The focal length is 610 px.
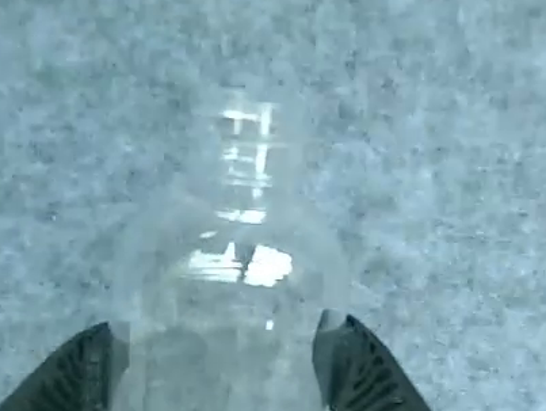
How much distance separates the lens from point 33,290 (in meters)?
0.133

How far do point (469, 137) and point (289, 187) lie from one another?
4.3 centimetres

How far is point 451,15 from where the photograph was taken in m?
0.136

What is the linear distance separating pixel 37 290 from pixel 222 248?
43 millimetres

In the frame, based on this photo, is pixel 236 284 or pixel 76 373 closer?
pixel 76 373

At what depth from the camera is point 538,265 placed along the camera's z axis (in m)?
0.147

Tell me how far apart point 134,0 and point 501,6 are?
79 mm

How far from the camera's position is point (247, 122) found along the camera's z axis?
0.429ft

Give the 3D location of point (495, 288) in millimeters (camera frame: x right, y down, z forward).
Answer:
(52, 19, 146)

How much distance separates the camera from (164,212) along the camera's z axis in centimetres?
12.8

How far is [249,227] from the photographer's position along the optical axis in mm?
128

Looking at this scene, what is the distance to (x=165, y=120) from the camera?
13.1cm

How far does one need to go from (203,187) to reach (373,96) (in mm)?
43

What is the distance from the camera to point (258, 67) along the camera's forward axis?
13.2cm

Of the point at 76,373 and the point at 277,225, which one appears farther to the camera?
the point at 277,225

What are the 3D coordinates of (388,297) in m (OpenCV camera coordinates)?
(0.027, 0.022, 0.143)
